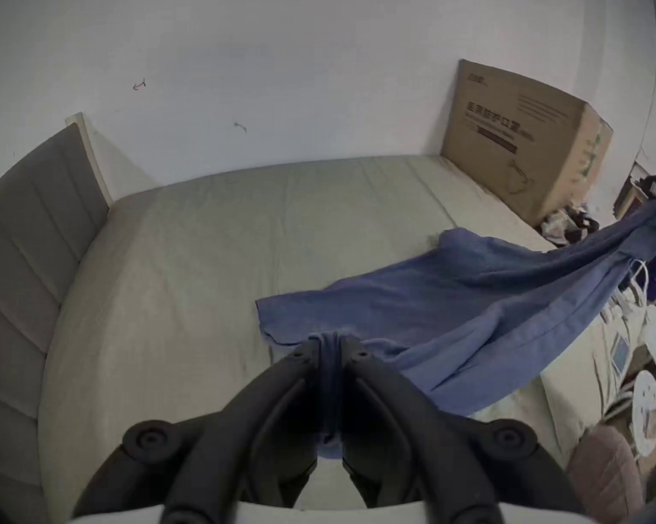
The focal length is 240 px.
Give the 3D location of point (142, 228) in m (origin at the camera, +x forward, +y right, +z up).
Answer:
(0.589, -0.554, 0.088)

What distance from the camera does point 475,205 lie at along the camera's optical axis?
0.730 meters

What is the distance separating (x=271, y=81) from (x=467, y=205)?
0.785 meters

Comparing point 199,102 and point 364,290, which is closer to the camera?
point 364,290

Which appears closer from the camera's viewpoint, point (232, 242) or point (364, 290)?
point (364, 290)

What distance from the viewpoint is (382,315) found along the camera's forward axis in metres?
0.432

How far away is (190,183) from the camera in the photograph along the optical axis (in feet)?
2.542

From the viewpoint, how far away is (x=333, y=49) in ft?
2.009

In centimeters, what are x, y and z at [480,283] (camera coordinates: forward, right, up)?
(43.1, 30.6, -4.8)

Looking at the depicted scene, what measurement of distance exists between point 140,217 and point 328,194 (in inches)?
24.24

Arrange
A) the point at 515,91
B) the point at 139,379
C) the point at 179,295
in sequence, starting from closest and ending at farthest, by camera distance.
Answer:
the point at 139,379, the point at 179,295, the point at 515,91

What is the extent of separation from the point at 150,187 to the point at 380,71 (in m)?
0.989

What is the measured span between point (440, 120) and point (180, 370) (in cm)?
128.1

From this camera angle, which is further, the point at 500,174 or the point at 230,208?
the point at 500,174

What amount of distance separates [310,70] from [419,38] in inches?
18.27

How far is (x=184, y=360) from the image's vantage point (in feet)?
1.167

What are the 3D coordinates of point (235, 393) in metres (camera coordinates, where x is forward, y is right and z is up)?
(0.329, -0.141, -0.205)

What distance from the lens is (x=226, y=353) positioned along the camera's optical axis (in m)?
0.374

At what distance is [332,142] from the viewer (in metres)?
0.880

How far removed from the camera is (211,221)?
613 millimetres

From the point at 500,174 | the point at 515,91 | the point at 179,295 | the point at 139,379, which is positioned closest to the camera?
the point at 139,379

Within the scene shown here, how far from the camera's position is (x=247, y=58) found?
1.856 feet

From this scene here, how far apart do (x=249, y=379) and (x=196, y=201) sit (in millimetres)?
582
